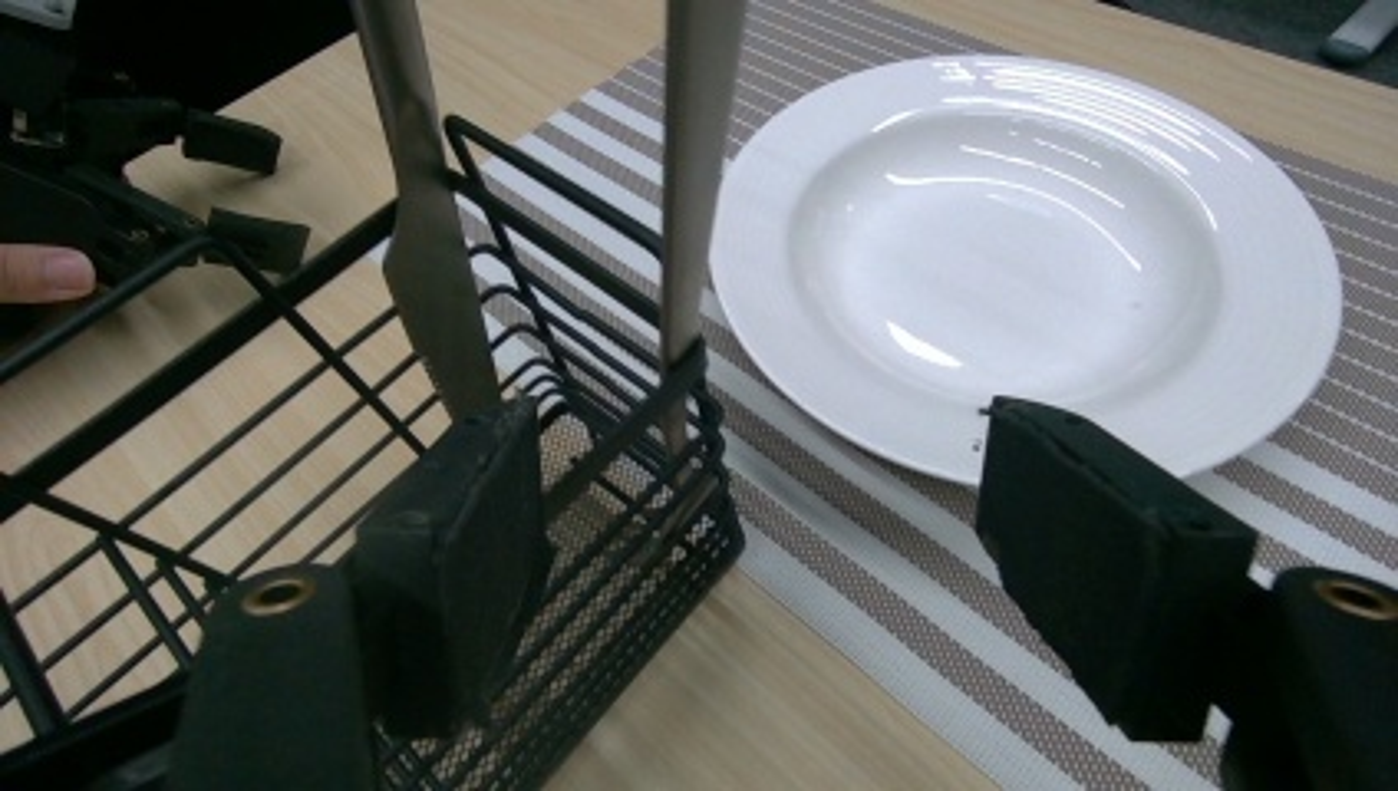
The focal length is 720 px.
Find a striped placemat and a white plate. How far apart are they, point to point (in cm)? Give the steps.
Striped placemat: pixel (865, 552), depth ≈ 23.4 cm
White plate: pixel (1007, 232), depth ≈ 29.0 cm
Difference across the image ≈ 13.8 cm
Depth difference = 29.0 - 23.4 = 5.6 cm
Total distance = sqrt(difference across the image^2 + depth difference^2) = sqrt(13.8^2 + 5.6^2) = 14.9 cm
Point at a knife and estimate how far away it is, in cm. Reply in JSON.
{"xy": [430, 275], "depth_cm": 16.2}
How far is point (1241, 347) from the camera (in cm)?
22.7
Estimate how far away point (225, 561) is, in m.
0.254
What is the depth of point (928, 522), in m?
0.237
